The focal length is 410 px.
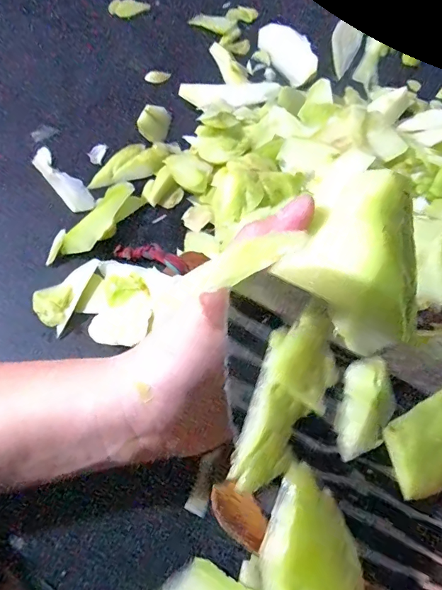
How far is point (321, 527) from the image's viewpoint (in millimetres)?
114

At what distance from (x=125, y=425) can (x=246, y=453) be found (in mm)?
75

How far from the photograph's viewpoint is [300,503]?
0.380 ft

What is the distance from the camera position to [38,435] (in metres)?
0.18

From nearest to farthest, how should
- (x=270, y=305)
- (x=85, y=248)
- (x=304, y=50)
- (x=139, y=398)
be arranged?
(x=270, y=305) < (x=139, y=398) < (x=85, y=248) < (x=304, y=50)

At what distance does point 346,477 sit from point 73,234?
255 mm

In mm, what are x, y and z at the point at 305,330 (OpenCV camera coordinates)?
(28, 12, 135)

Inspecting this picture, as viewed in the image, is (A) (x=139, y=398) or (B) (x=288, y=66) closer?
(A) (x=139, y=398)

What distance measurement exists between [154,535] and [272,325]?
15.8 centimetres

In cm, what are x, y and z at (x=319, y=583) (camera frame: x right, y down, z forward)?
(2.6, 7.6, 10.9)

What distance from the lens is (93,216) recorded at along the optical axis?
0.32 metres

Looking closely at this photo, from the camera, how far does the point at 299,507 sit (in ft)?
0.38

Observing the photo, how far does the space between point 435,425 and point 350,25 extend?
51.5 centimetres

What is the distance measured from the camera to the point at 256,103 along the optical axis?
405mm

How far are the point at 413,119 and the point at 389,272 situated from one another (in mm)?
316

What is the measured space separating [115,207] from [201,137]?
0.10 meters

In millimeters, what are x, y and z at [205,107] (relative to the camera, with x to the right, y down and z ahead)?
(-14, -177, 390)

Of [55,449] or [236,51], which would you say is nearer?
[55,449]

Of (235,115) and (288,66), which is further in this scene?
(288,66)

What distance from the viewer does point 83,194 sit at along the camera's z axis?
351mm

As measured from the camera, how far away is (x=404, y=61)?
47.5 cm

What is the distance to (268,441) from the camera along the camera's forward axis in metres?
0.12

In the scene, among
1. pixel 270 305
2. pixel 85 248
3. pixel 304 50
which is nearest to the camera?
pixel 270 305
